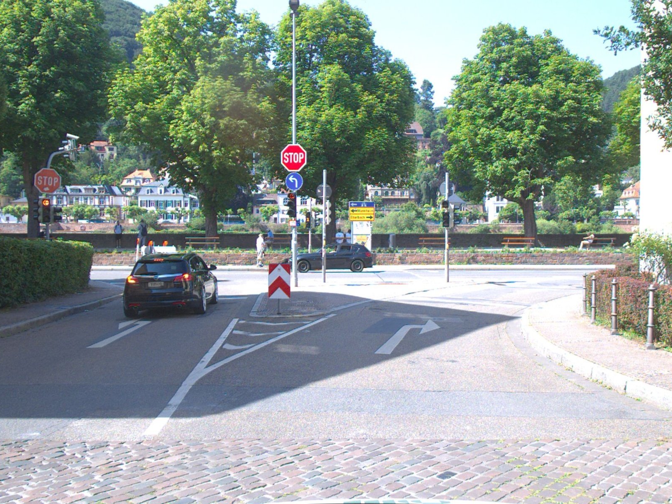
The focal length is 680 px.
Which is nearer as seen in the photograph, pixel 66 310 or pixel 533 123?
pixel 66 310

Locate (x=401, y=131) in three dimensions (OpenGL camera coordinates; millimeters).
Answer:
(4201, 7300, -43029)

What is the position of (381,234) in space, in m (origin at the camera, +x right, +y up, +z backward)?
(3.31, 1.17, -48.94)

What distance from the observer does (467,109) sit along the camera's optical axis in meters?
51.4

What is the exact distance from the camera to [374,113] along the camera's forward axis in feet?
135

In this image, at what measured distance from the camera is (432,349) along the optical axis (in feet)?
35.5

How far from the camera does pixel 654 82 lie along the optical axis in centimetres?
1127

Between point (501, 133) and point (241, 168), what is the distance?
57.6ft

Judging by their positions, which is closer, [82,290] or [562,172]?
[82,290]

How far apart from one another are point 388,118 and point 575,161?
1458 centimetres

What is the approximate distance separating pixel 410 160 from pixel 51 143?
22027 mm

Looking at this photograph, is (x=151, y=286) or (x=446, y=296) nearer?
(x=151, y=286)

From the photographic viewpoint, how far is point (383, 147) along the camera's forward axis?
135 ft

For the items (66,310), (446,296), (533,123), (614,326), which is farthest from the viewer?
(533,123)

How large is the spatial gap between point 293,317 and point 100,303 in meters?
7.56

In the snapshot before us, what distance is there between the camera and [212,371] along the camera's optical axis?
8733mm

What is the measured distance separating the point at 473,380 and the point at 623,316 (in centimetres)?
447

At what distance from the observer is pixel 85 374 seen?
28.7 ft

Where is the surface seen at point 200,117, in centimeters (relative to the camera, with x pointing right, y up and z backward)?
(-807, 761, -4066)

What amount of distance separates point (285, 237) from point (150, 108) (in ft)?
41.6

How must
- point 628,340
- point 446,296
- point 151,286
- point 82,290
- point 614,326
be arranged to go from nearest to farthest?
1. point 628,340
2. point 614,326
3. point 151,286
4. point 446,296
5. point 82,290

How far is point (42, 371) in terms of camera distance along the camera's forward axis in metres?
9.07

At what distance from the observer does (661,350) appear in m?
9.25
